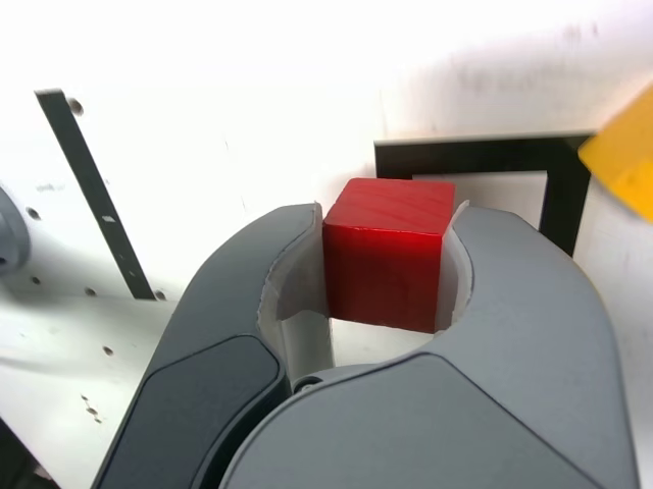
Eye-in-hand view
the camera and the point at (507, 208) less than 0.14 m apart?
No.
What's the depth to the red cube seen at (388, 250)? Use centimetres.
Approx. 11.5 cm.
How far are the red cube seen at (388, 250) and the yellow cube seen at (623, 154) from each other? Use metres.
Approx. 0.105 m.
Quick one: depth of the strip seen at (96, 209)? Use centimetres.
Approx. 26.0 cm.
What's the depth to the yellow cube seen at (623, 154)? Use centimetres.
Approx. 14.7 cm.
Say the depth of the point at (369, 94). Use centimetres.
Approx. 18.3 cm.
